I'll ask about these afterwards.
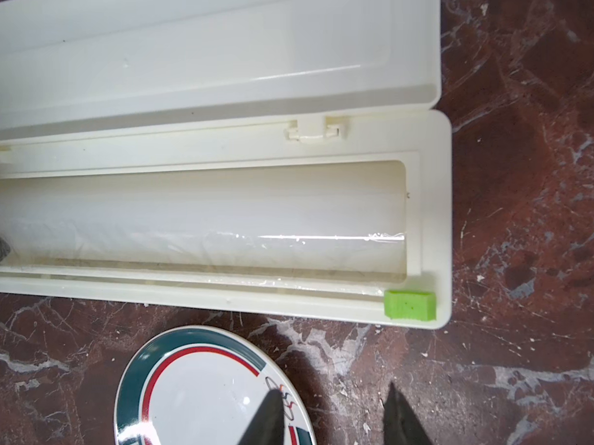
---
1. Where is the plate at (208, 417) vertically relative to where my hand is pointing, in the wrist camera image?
Looks like 0.173 meters down.
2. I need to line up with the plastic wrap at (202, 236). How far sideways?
Around 0.075 meters left.
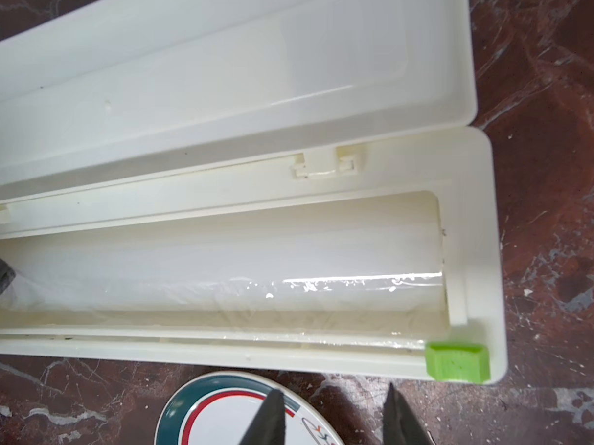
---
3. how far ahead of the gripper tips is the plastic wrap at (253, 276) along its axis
0.067 meters along the approach axis.
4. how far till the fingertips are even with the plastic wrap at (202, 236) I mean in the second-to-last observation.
Around 0.100 meters forward.
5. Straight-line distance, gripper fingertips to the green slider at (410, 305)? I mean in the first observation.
My estimate: 0.060 meters.
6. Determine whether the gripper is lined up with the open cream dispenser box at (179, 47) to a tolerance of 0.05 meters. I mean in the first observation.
no
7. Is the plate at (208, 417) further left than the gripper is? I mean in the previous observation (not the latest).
yes
